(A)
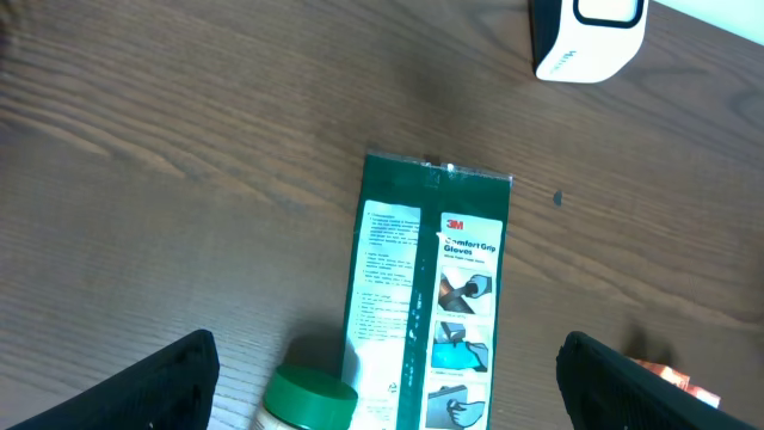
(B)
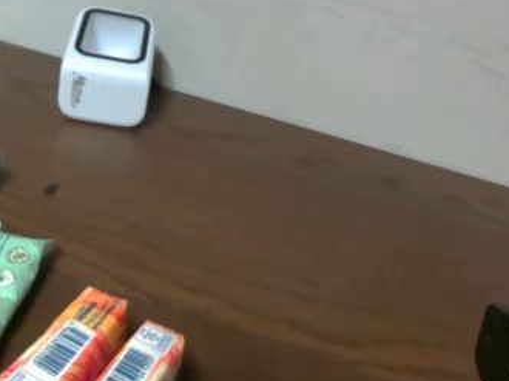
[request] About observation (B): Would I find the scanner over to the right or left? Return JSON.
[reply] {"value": "left"}
